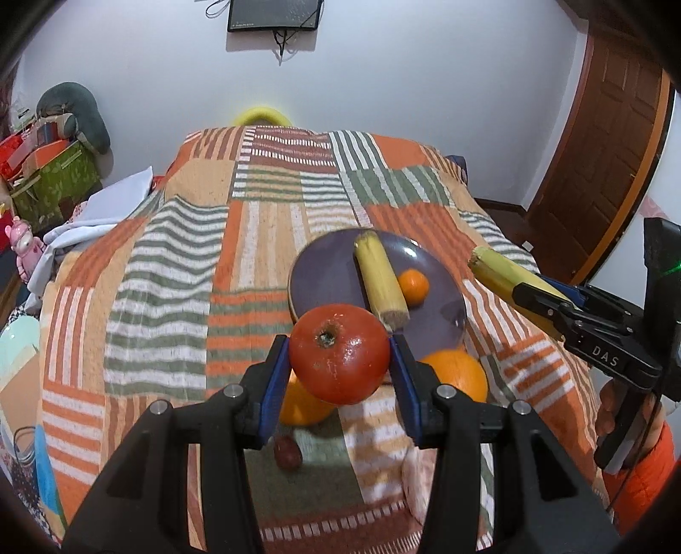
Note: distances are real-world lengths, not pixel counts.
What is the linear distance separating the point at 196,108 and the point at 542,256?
2328 mm

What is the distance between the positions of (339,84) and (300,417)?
1.34 metres

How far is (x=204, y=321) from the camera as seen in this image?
0.22 m

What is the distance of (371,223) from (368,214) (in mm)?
27

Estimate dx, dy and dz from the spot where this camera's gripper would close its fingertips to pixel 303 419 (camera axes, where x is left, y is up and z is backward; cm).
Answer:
(2.7, -6.6, -3.1)

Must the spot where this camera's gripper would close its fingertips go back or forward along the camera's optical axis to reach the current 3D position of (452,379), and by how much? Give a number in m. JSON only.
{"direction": "forward", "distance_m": 0.026}

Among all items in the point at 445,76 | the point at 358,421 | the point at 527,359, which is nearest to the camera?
the point at 358,421

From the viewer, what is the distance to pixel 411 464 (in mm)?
153

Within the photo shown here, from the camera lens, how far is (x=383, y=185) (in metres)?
0.48

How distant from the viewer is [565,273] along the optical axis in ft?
4.62

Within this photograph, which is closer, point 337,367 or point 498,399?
point 337,367

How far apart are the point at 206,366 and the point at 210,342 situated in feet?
0.08

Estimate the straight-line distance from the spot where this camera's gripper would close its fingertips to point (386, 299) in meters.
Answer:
0.12

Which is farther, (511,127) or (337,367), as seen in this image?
(511,127)

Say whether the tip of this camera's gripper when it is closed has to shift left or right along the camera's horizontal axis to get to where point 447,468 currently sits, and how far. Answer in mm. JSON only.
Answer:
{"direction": "right", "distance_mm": 26}

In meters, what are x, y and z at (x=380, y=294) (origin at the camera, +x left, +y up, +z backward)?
(-0.036, -0.018, -0.243)

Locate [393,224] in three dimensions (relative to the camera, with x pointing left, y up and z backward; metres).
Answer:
(-0.080, 0.079, -0.397)

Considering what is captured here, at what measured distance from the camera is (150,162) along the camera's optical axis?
103.5 cm

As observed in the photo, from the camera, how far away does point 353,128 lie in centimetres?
122.5

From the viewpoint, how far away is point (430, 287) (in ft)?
0.98

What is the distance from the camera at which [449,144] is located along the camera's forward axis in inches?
54.17

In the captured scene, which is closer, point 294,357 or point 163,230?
point 294,357

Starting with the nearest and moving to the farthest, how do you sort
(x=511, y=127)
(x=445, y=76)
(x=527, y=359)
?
1. (x=527, y=359)
2. (x=445, y=76)
3. (x=511, y=127)

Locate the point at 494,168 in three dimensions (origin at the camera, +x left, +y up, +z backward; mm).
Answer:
(-1110, 774, -1558)

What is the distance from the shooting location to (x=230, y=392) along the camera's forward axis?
0.239ft

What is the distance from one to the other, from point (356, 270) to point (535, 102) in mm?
1998

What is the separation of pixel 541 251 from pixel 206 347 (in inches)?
82.95
